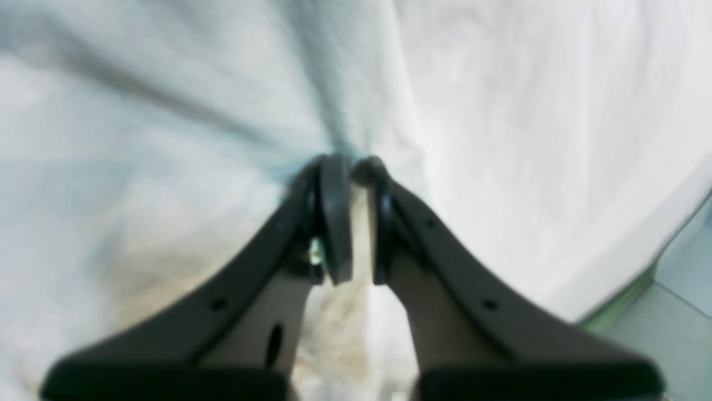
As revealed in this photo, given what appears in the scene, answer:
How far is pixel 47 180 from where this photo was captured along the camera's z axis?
77mm

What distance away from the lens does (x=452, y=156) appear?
5.37 inches

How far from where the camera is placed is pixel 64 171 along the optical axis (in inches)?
3.08

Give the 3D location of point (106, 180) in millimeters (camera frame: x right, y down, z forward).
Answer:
(-69, -6, 84)

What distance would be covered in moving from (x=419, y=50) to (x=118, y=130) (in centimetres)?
9.5

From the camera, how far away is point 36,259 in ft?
0.277

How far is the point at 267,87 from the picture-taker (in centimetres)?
9.2

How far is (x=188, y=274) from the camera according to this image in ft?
0.354

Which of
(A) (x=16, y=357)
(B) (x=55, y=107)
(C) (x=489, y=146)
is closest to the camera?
(B) (x=55, y=107)

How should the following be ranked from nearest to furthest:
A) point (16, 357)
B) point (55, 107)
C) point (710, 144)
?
1. point (55, 107)
2. point (16, 357)
3. point (710, 144)

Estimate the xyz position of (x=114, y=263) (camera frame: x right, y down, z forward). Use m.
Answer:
(-0.076, 0.020, 0.095)

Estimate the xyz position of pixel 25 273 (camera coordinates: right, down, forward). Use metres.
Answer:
(-0.094, 0.021, 0.085)

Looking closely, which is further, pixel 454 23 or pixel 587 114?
pixel 587 114

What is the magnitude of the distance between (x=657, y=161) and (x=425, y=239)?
10.03 inches

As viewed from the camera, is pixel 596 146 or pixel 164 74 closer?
pixel 164 74

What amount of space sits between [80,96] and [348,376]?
181 mm

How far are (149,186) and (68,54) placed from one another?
0.036m

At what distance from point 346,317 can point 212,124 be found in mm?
113

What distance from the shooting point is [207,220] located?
0.333 ft

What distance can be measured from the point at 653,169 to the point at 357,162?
0.810 ft

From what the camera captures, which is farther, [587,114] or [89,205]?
[587,114]

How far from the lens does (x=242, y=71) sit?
0.087 meters

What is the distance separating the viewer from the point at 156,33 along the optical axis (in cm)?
7.5
